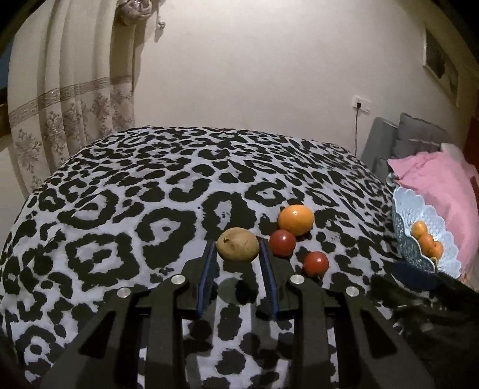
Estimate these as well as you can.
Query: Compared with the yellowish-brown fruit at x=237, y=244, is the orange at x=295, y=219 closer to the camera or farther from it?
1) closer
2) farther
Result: 2
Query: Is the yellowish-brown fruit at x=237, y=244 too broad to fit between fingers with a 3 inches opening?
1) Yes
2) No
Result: 2
